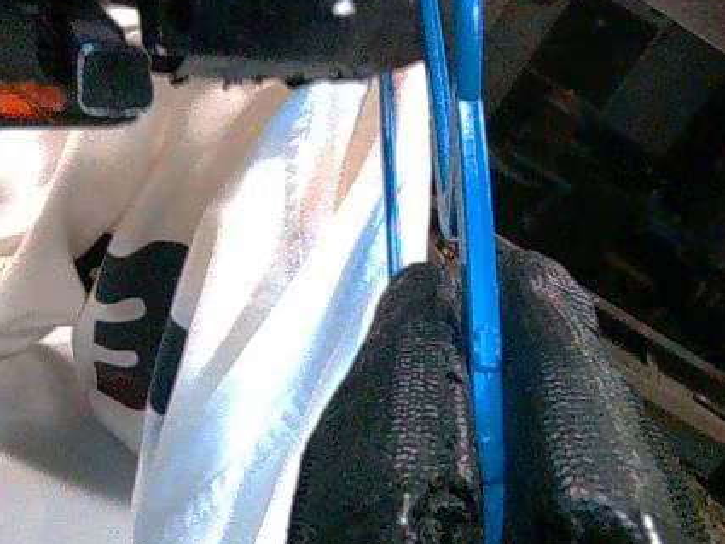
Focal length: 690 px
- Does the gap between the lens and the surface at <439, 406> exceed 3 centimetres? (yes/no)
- yes
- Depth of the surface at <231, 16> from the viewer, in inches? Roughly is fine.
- Estimated at 6 inches.
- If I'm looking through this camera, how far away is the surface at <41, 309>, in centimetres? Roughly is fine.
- Its depth is about 33 centimetres.
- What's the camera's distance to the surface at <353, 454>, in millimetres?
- It's 63 millimetres away.
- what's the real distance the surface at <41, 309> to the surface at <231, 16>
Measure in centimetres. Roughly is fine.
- My estimate is 22 centimetres.
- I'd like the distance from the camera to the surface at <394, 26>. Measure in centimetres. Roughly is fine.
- Its depth is about 17 centimetres.
